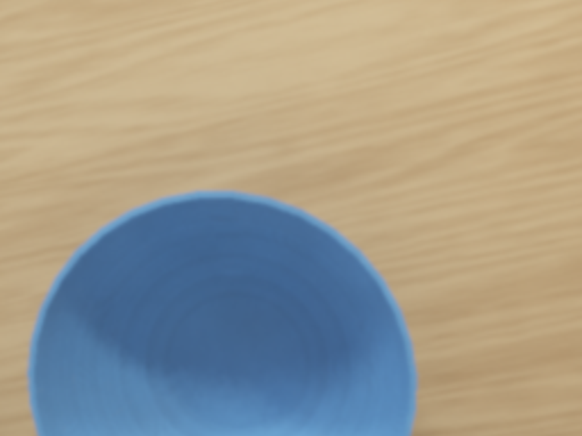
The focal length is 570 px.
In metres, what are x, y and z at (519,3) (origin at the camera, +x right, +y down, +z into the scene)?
(0.116, -0.105, 0.311)

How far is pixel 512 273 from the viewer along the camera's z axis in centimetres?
30.5

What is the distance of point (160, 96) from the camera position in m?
0.320

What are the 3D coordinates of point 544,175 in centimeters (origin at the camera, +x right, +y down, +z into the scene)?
(13.4, -2.0, 30.7)

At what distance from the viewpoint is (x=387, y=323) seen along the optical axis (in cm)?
26.2

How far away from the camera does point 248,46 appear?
0.318 metres

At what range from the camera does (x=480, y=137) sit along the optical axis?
12.18 inches

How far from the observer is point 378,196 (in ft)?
1.021

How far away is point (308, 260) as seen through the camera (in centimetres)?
28.6

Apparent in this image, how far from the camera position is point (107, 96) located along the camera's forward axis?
1.056ft
